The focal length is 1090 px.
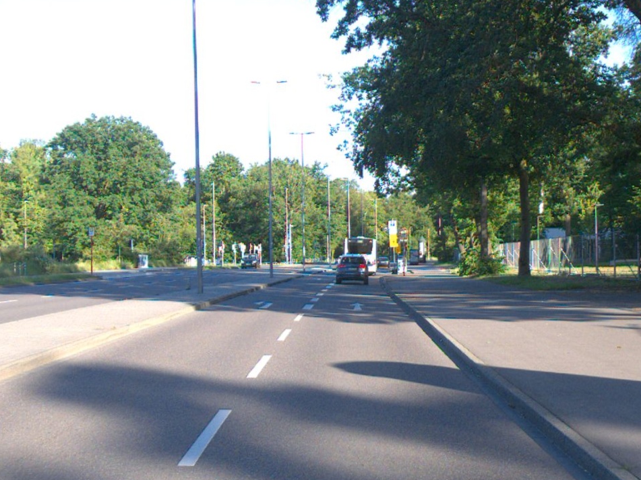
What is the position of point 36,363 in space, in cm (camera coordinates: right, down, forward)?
(-384, 160, 1484)

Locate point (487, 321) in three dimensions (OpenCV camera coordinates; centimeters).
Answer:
(355, 165, 2299)

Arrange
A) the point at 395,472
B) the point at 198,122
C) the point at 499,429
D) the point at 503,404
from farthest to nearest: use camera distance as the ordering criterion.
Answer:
the point at 198,122 > the point at 503,404 > the point at 499,429 > the point at 395,472

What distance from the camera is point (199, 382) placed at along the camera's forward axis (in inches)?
527

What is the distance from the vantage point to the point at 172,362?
15.7 metres

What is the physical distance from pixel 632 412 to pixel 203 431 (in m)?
3.87

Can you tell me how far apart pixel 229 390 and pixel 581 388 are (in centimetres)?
397

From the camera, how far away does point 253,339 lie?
19871 millimetres

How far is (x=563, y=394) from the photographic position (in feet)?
36.7

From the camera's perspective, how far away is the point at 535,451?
8763 millimetres

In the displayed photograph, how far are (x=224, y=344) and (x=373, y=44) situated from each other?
81.3ft

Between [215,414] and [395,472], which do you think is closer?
[395,472]

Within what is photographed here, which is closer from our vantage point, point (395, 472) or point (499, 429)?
point (395, 472)

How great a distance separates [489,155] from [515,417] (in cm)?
4117

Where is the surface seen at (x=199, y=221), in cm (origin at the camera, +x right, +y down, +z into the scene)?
(-450, -63, 4054)

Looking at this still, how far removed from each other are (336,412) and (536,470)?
3.15m

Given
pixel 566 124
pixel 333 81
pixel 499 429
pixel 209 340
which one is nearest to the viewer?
pixel 499 429

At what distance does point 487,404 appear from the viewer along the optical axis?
11524 mm

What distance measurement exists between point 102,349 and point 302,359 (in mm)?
3544

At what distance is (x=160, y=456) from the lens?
27.3 ft

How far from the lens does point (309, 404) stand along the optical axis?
11371mm

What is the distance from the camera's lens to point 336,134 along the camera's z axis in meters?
65.1

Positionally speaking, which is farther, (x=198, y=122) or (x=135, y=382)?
(x=198, y=122)
